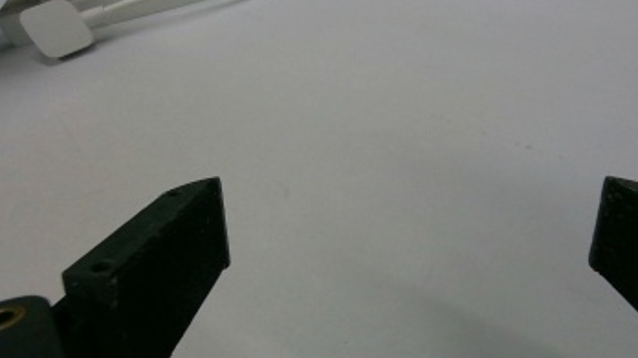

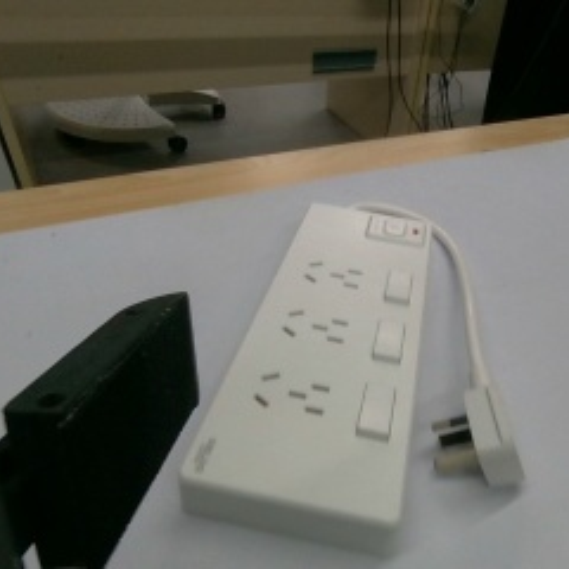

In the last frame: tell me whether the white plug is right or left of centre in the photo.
right
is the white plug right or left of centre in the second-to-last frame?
left
